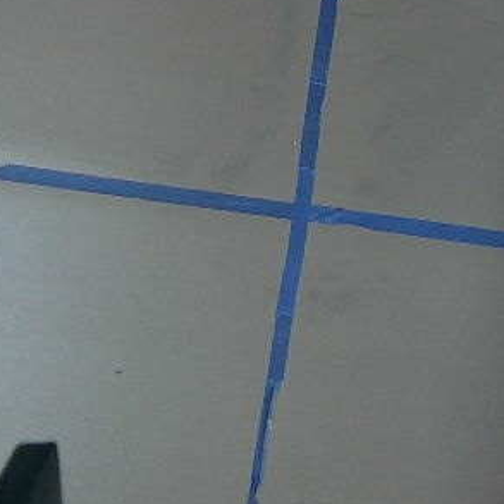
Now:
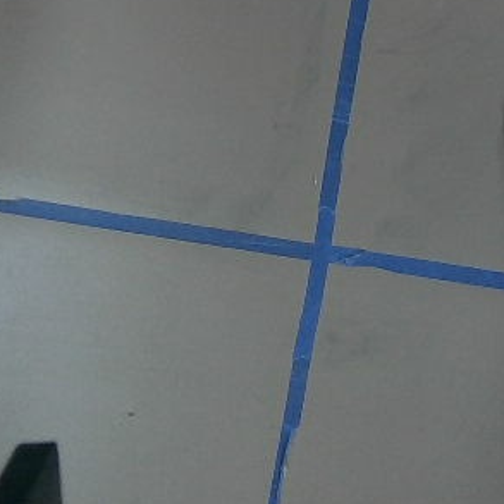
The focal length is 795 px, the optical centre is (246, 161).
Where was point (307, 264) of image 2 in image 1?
[288, 223]
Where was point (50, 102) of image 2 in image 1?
[35, 70]
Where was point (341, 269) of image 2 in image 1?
[321, 227]
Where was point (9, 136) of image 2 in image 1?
out of view
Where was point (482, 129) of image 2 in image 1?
[455, 90]
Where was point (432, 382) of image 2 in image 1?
[411, 336]
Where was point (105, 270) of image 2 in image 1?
[92, 233]
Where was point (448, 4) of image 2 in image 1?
out of view
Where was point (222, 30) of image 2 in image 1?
out of view
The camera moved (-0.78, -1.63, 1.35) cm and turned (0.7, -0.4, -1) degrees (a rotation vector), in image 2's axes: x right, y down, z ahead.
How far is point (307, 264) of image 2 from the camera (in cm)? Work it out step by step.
Match in image 1: (288, 223)
Lens distortion: small
With the camera's turn undone = (288, 223) rotated by (-0.7, 0.4, 1) degrees = (292, 234)
Disparity in y = 234 − 264 = -30 px
Pixels from centre = 234 − 161 = 73 px
Depth = (focal length × move down − pixels from centre × move ahead) ÷ disparity = (795 × (-1.63) − 73 × 1.35) ÷ (-30) = (-1295.85 − 98.55) ÷ (-30) = -1394.4 ÷ (-30) = 46.5 cm
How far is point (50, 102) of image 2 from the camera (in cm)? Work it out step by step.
Match in image 1: (35, 70)
Lens distortion: small
With the camera's turn undone = (35, 70) rotated by (-0.7, 0.4, 1) degrees = (43, 76)
Disparity in y = 76 − 102 = -26 px
Pixels from centre = 76 − 161 = -85 px
Depth = (focal length × move down − pixels from centre × move ahead) ÷ disparity = (795 × (-1.63) − (-85) × 1.35) ÷ (-26) = (-1295.85 − (-114.75)) ÷ (-26) = -1181.1 ÷ (-26) = 45.4 cm
